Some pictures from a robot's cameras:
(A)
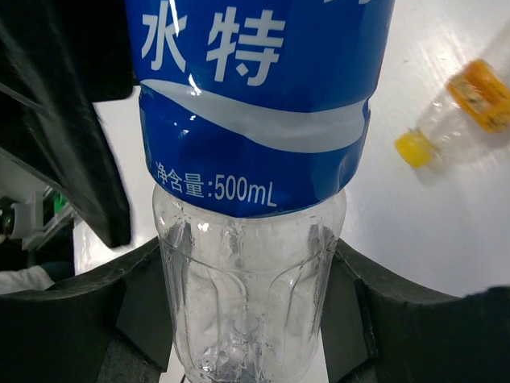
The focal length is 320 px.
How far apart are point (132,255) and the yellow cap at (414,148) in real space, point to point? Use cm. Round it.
25 cm.

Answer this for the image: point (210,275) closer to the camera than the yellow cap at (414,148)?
Yes.

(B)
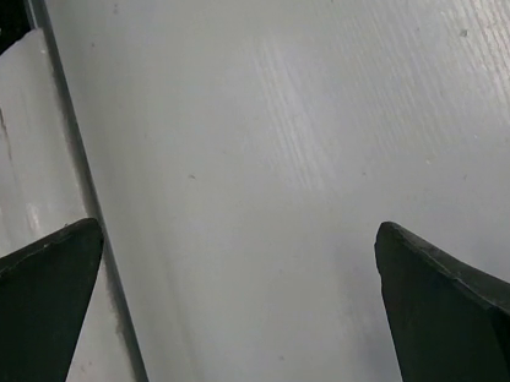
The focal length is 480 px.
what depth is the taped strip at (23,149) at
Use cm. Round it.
48 cm.

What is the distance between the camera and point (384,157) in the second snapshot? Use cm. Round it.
29 cm.

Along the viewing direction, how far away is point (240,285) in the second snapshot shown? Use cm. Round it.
35 cm.

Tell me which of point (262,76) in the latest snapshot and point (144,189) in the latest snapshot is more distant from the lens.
Point (144,189) in the latest snapshot.

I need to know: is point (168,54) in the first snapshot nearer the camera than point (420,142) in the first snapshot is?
Yes.

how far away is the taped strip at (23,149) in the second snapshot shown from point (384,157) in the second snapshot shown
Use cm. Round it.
36 cm.

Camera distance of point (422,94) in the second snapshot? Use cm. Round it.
27 cm.

